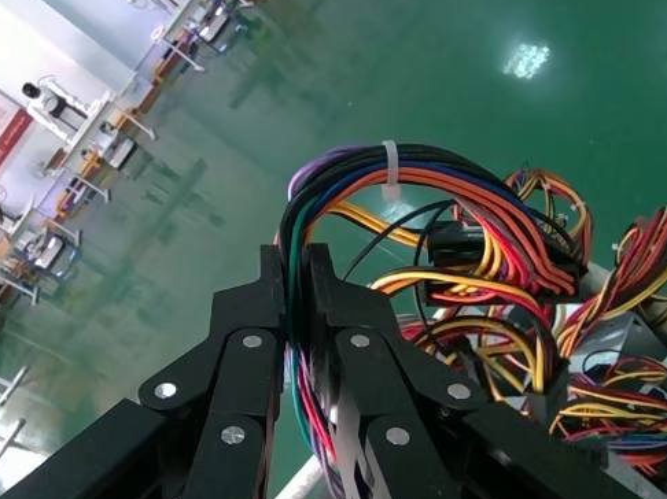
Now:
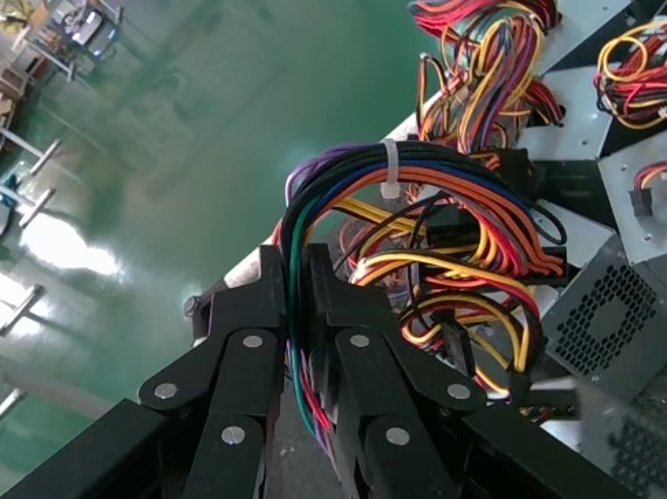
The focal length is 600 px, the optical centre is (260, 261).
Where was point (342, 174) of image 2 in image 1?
on the gripper
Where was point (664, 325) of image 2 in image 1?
out of view
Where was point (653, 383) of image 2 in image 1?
out of view
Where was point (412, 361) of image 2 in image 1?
on the gripper
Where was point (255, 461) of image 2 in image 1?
on the gripper
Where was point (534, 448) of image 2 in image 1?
on the gripper
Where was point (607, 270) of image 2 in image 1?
out of view
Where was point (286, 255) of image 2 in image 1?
on the gripper
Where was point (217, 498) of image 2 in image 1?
on the gripper
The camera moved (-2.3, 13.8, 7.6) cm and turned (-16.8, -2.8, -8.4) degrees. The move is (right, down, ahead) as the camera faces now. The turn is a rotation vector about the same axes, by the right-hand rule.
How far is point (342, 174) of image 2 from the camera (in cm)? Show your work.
In image 1: it moves with the camera, so can't triangulate
Depth ≈ 17.1 cm
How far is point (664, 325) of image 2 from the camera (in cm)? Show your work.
In image 1: out of view, so can't triangulate
Depth ≈ 43.1 cm
